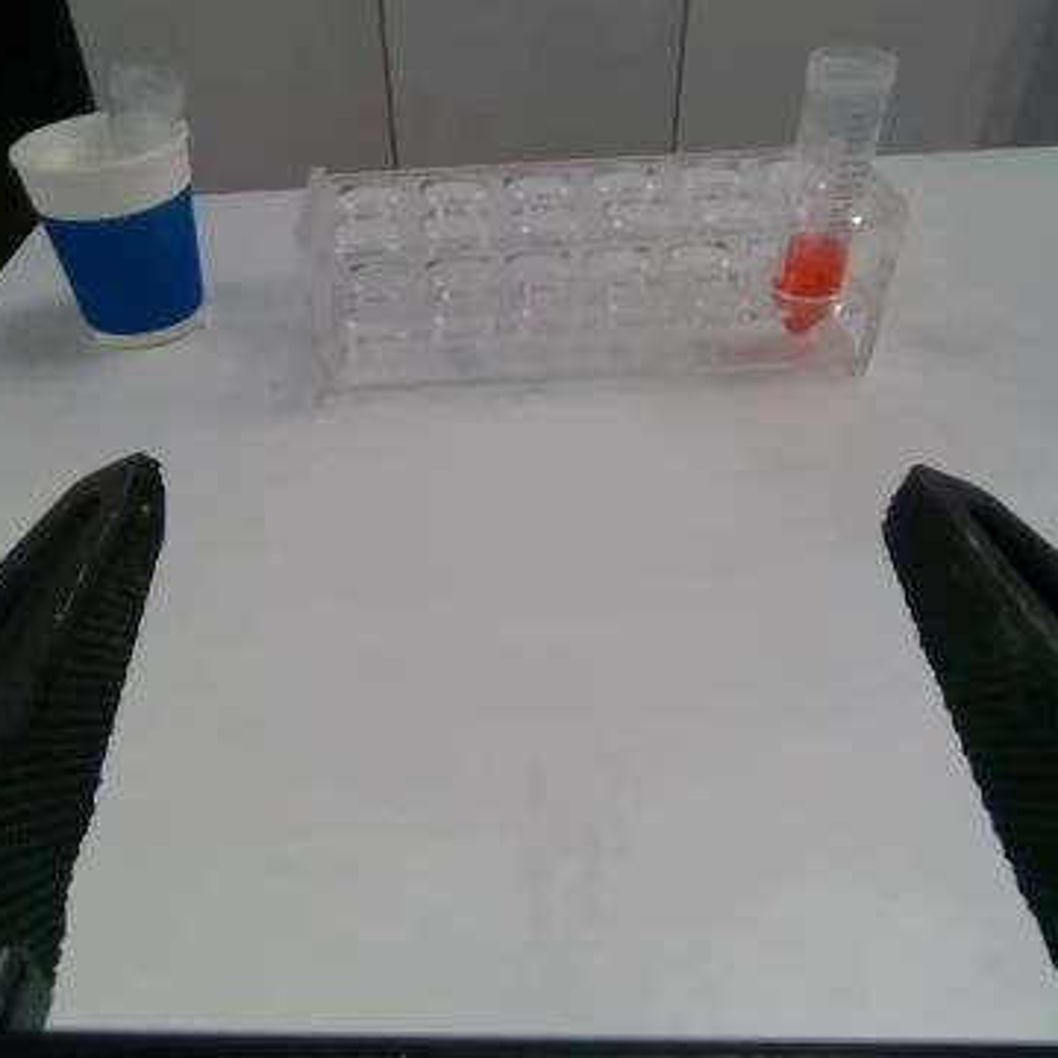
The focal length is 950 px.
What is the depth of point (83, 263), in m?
0.429
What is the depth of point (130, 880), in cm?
24.7
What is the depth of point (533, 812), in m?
0.255
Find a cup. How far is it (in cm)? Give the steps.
Location: (110, 201)
Opposite edges: (95, 114), (118, 345)
Apparent size = √((118 − 95)² + (345 − 114)²) = 232 px
True size ≈ 10.9 cm
Depth = focal length × true size ÷ apparent size = 950 × 10.9 ÷ 232 = 44.6 cm
